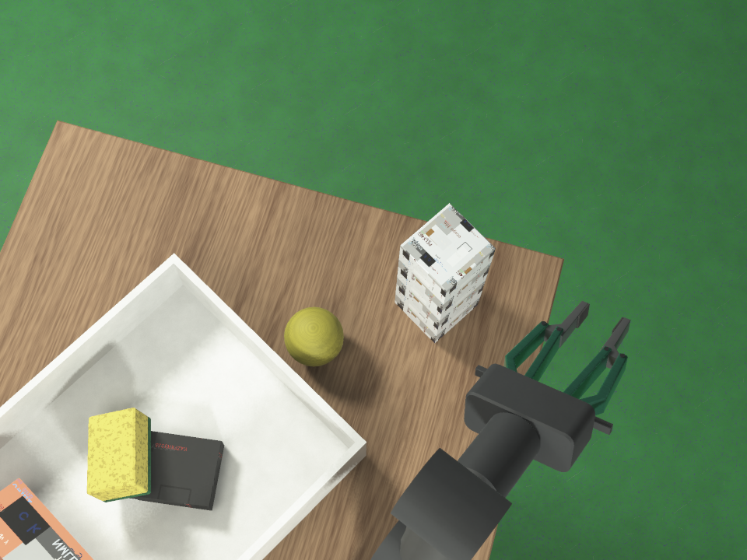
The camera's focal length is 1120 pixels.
Q: distance camera the sponge located at x=119, y=455
(A) 118 centimetres (B) 209 centimetres
A: (A) 118 centimetres
Q: Could you check which is nearer to the camera, the box located at x=442, y=272 or the spot at x=486, y=294?
(A) the box located at x=442, y=272 (B) the spot at x=486, y=294
A: (A) the box located at x=442, y=272
Q: Please compute the straight-line distance between the ball located at x=313, y=337 and the sponge located at x=119, y=455.
(A) 24 centimetres (B) 5 centimetres (C) 2 centimetres (D) 11 centimetres
A: (A) 24 centimetres
Q: Compute the depth of the ball located at x=313, y=337 in camera coordinates.
(A) 58 centimetres (B) 122 centimetres
A: (B) 122 centimetres
Q: If you measured straight from the spot at x=236, y=480 to the box located at x=442, y=272 with a ruler, what would you get?
(A) 33 centimetres (B) 23 centimetres
A: (A) 33 centimetres
Q: what depth is the spot at x=142, y=299 at
(A) 125 centimetres (B) 64 centimetres
A: (A) 125 centimetres
Q: Taking depth into account, what's the distance between the spot at x=152, y=362 and the spot at x=486, y=294?
(A) 26 centimetres (B) 60 centimetres (C) 39 centimetres
A: (C) 39 centimetres
Q: What's the distance to the spot at x=537, y=83 from the camera position?
(A) 355 centimetres (B) 214 centimetres
A: (B) 214 centimetres
